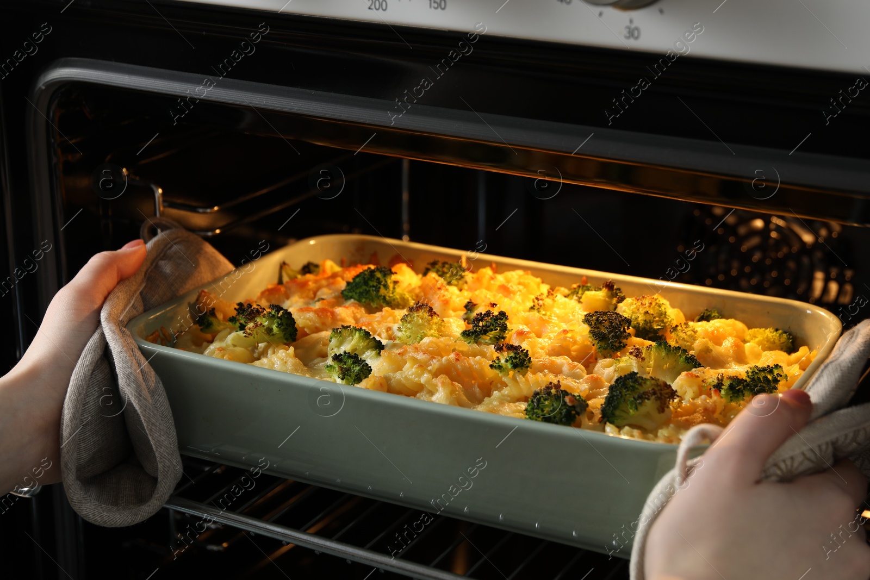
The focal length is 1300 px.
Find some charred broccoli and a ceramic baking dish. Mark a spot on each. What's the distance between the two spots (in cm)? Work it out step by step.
Charred broccoli: at (638, 401), depth ≈ 58.6 cm
Ceramic baking dish: at (430, 433), depth ≈ 59.5 cm
Offset in the image plane ≈ 9.4 cm
Depth offset = 59.5 − 58.6 = 0.9 cm
Straight-line distance = √(offset in the image plane² + depth offset²) = √(9.4² + 0.9²) = 9.4 cm
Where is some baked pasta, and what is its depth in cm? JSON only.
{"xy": [504, 343], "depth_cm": 67.3}
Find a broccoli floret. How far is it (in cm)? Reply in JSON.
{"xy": [750, 382], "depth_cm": 61.5}
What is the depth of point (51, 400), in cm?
66.0
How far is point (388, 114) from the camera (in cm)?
58.0
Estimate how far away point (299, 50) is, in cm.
59.1
